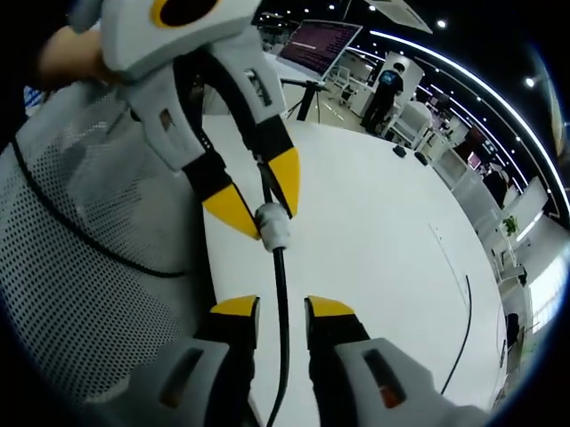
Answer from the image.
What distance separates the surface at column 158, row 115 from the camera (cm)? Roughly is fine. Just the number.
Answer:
7
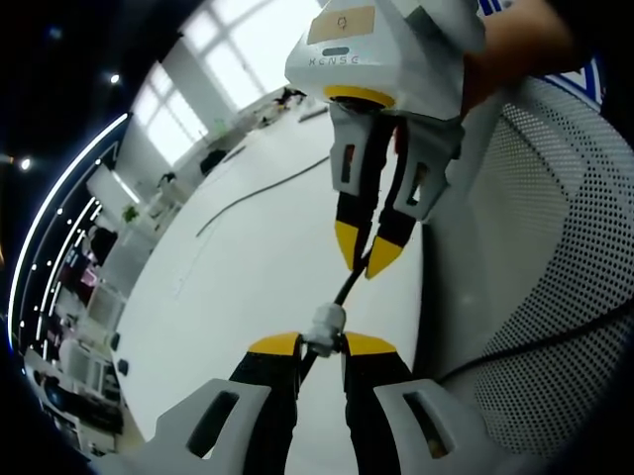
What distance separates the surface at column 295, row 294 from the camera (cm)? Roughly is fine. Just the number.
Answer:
31
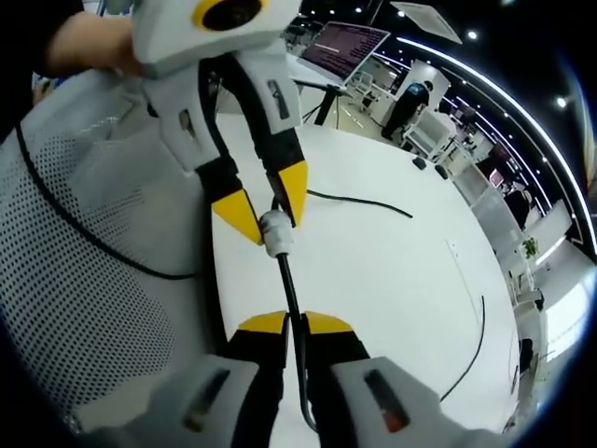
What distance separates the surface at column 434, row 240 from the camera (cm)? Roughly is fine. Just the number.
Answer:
43
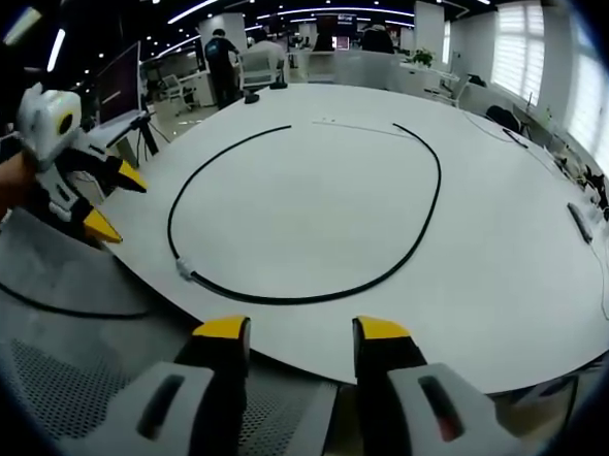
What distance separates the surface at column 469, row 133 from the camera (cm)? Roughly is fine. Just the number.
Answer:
57
